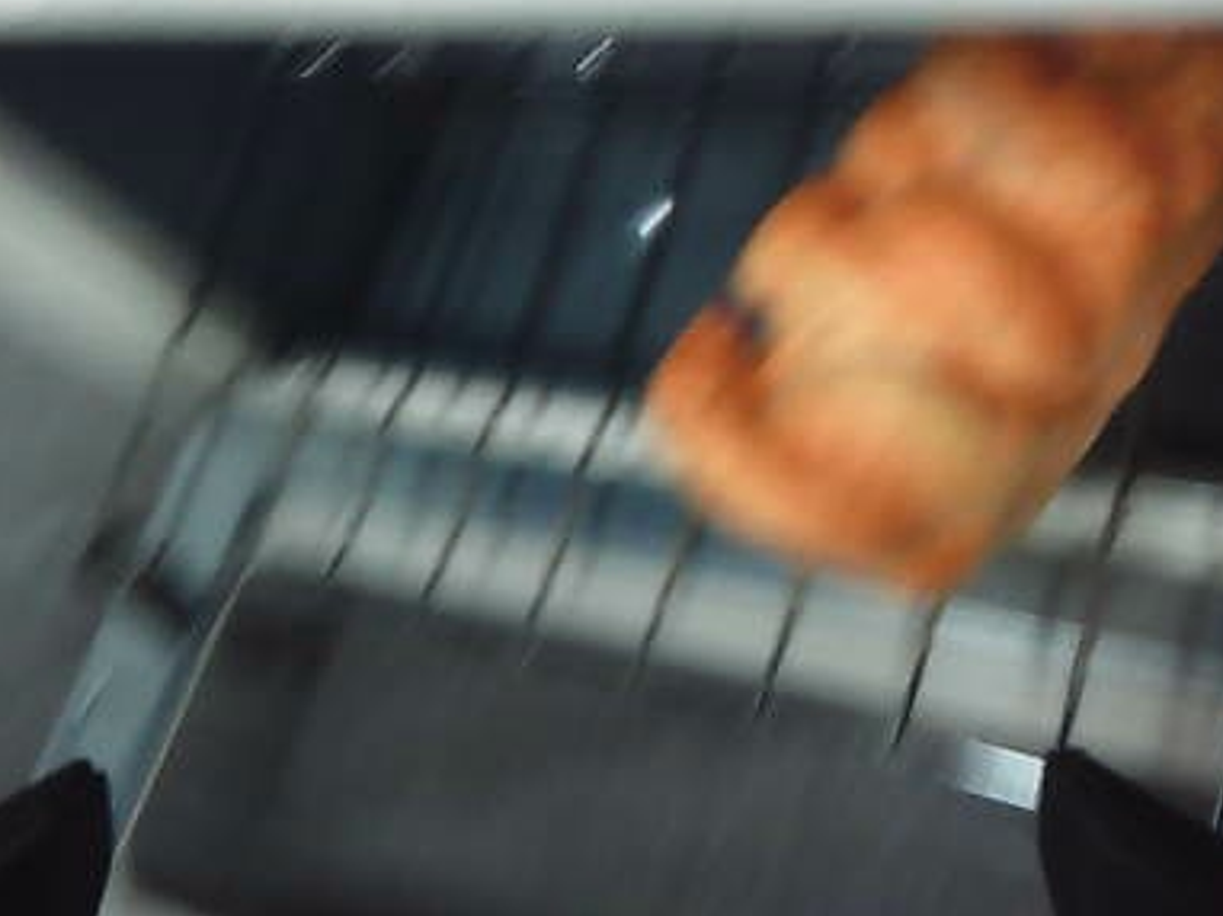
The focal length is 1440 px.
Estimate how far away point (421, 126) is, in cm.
39.4
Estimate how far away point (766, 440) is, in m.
0.208
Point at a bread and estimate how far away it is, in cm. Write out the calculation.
Location: (936, 325)
Edges: (833, 168), (1129, 387)
Span in the image = √((1129 − 833)² + (387 − 168)²) = 368 px
Real span ≈ 5.4 cm
Distance = focal length × real span / span in the image = 1440 × 5.4 / 368 = 21.1 cm
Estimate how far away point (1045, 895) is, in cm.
27.7
